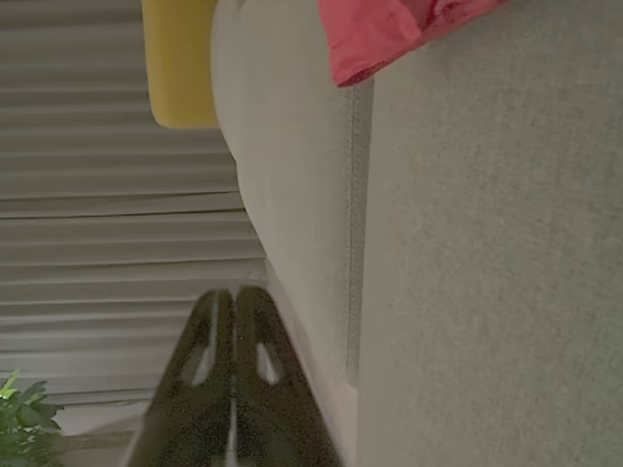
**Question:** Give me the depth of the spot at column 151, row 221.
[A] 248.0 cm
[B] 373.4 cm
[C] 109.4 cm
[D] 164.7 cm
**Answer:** [B] 373.4 cm

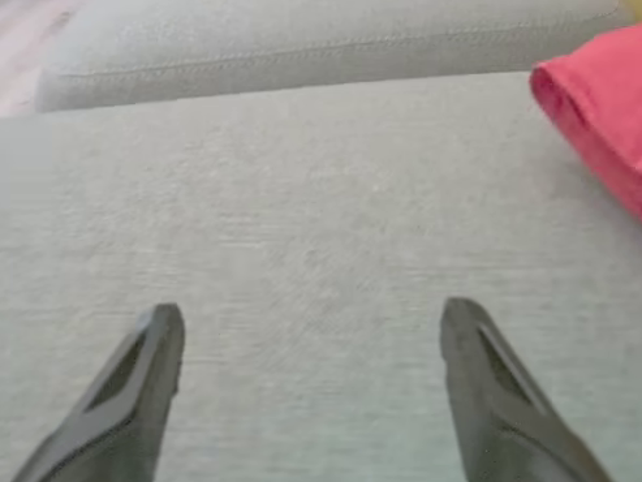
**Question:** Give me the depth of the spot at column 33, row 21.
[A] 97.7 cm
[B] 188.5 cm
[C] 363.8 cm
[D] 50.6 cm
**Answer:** [B] 188.5 cm

